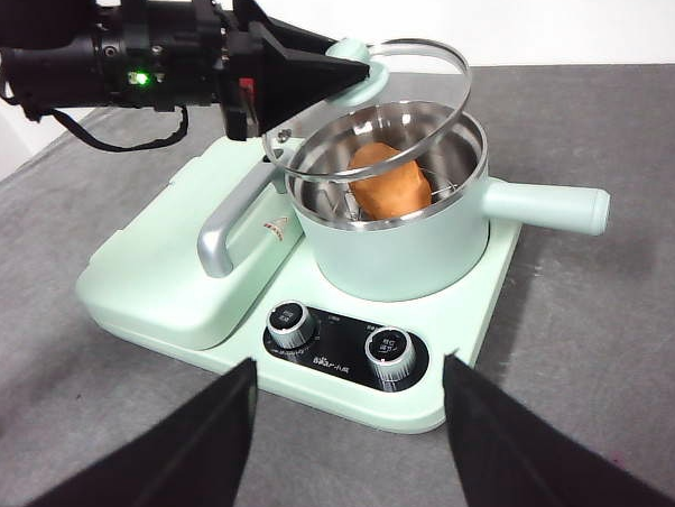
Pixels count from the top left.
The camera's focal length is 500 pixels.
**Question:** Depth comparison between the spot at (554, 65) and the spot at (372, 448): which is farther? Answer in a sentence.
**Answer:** Out of the spot at (554, 65) and the spot at (372, 448), the one further from the camera is the spot at (554, 65).

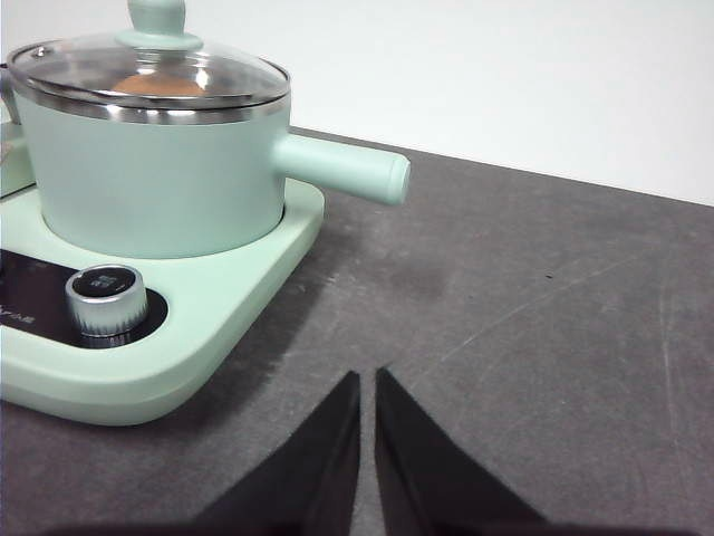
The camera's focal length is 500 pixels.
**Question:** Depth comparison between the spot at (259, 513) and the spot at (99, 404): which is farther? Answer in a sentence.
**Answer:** Out of the spot at (259, 513) and the spot at (99, 404), the one further from the camera is the spot at (99, 404).

